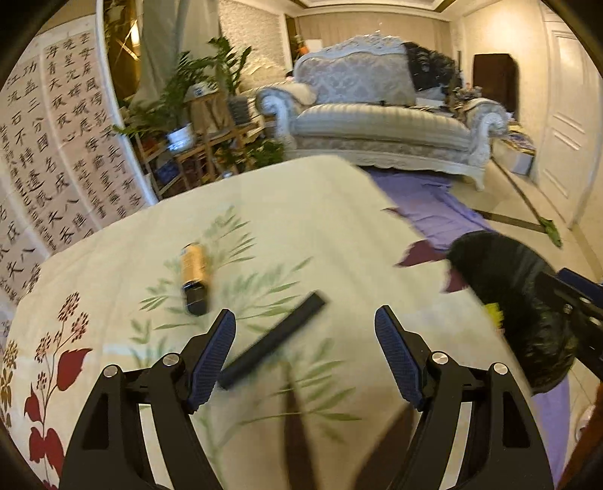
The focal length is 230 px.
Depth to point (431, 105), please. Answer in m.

1.403

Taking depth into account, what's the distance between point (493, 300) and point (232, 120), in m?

1.465

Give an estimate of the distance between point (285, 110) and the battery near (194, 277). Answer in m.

1.654

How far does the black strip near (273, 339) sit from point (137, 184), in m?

1.198

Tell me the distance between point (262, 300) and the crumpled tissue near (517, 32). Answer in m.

not in this picture

